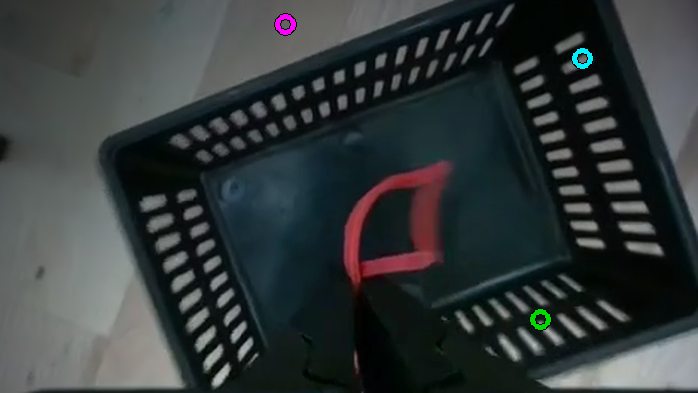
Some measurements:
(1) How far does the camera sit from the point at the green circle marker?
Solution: About 173 millimeters
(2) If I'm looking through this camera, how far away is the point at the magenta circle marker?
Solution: About 196 millimeters
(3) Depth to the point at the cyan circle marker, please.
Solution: About 166 millimeters
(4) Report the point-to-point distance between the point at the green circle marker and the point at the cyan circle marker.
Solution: About 89 millimeters
